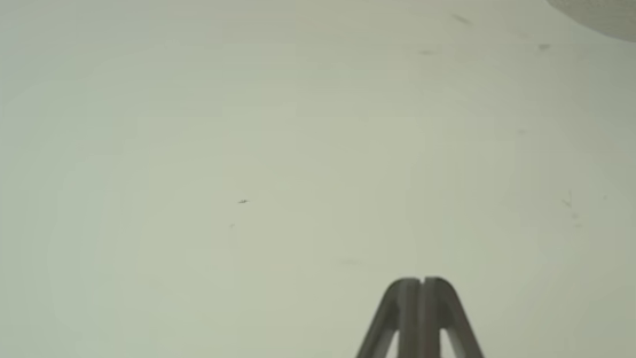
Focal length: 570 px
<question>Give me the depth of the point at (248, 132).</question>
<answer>0.642 m.</answer>
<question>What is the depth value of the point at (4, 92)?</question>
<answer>0.645 m.</answer>
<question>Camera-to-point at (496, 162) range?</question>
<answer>0.628 m.</answer>
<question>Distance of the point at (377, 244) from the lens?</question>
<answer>0.665 m.</answer>
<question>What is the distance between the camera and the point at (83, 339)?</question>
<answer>0.718 m.</answer>
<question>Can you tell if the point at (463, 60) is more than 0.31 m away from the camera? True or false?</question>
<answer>True.</answer>
